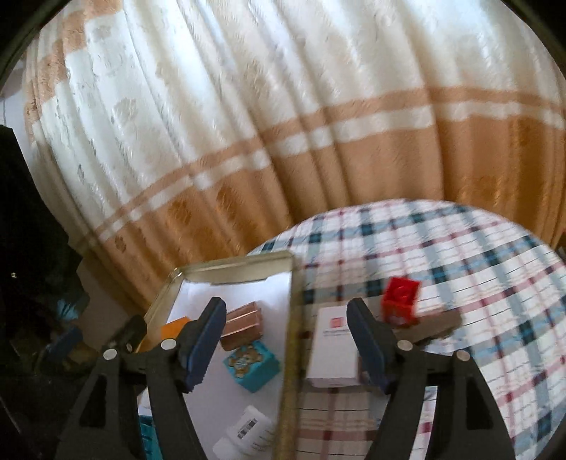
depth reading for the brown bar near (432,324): 5.9 inches.
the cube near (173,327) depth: 8.5 inches.
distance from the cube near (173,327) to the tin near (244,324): 3.8 inches.
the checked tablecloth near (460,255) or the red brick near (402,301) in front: The red brick.
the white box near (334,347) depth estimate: 6.8 inches.
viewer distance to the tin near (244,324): 7.6 inches.
